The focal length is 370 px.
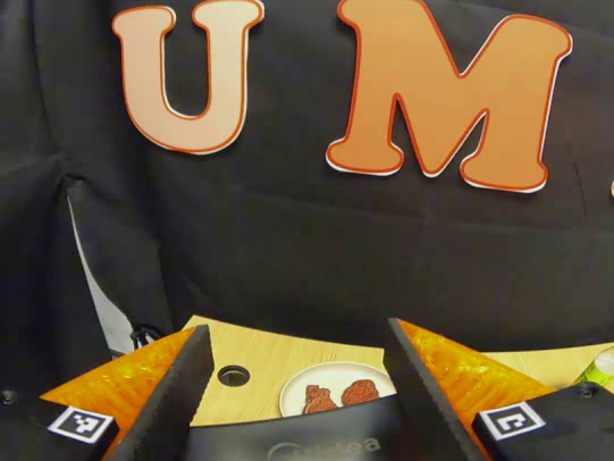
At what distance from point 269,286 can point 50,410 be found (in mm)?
675

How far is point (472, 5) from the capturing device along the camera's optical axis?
0.397m

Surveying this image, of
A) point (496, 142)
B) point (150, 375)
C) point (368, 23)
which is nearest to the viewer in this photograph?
point (150, 375)

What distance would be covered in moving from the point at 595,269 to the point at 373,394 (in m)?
0.505

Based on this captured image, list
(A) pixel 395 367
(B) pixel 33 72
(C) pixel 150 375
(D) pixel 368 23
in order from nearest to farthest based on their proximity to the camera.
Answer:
(C) pixel 150 375 < (A) pixel 395 367 < (D) pixel 368 23 < (B) pixel 33 72

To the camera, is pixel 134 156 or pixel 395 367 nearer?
pixel 395 367

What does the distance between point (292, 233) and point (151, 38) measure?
49.5cm

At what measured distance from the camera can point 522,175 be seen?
511mm

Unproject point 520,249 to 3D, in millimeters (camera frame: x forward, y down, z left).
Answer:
(575, 53, -383)

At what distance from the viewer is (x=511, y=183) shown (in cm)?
52.2

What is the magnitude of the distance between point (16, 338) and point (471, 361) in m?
0.944

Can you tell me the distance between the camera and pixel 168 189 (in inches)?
27.86

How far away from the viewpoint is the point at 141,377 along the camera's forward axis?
0.347ft

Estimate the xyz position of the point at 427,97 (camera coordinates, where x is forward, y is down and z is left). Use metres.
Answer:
(0.484, -0.219, -0.183)

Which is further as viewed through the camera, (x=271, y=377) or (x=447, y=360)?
(x=271, y=377)

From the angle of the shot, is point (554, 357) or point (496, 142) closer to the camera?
point (496, 142)

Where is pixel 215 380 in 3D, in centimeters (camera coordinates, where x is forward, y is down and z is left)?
(59.1, 31.4, 15.9)

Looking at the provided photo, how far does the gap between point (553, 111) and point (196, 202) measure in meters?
0.673

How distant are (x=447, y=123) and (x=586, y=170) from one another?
0.914 feet

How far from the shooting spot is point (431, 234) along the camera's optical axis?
59.9cm

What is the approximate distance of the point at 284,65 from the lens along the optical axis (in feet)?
1.666

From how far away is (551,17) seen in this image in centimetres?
37.3

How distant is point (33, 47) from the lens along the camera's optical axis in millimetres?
555
